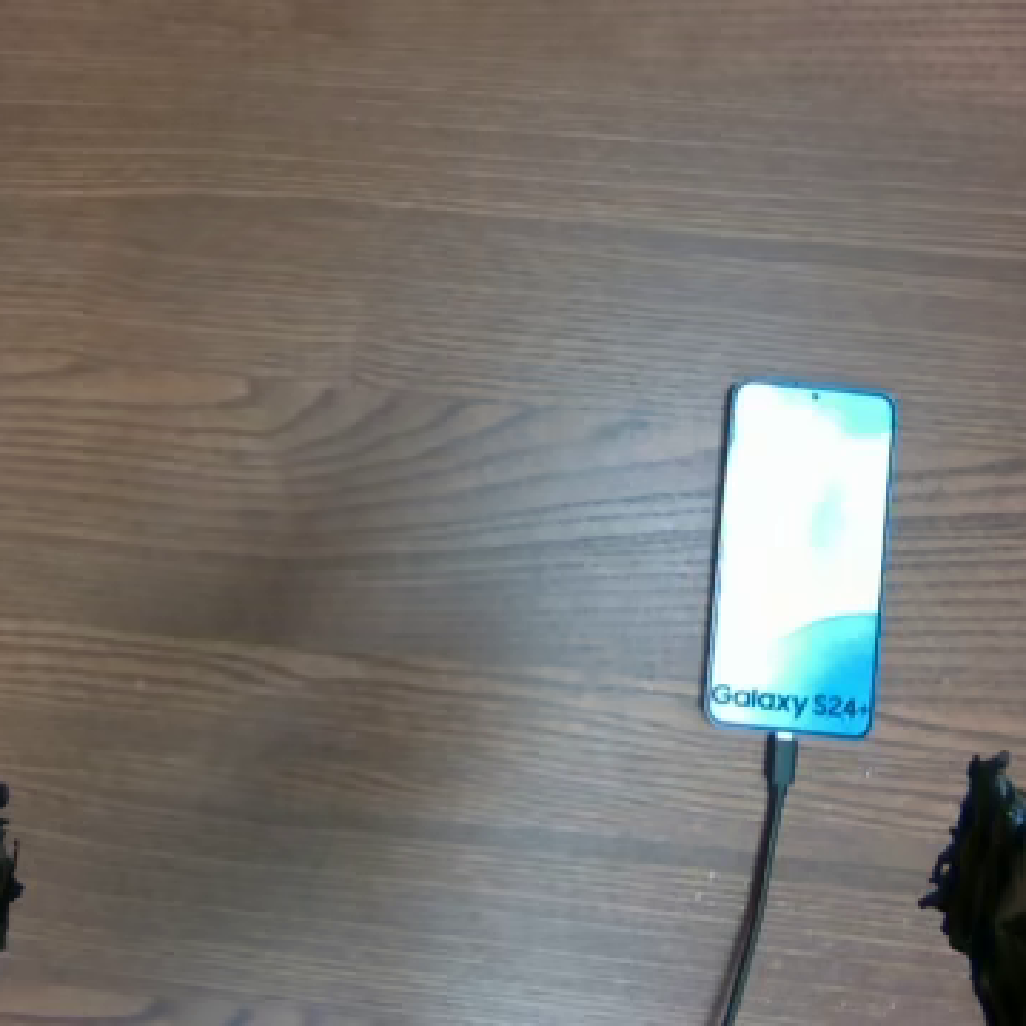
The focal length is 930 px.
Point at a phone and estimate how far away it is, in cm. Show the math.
Position in the image: (810, 431)
Opposite edges: (787, 730), (814, 386)
Span in pixels = √((814 - 787)² + (730 - 386)²) = 345 px
Physical span ≈ 15.6 cm
Depth = focal length × physical span / span in pixels = 930 × 15.6 / 345 = 42.1 cm
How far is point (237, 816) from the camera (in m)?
0.421
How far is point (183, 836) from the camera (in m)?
0.420
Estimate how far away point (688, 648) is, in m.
0.424
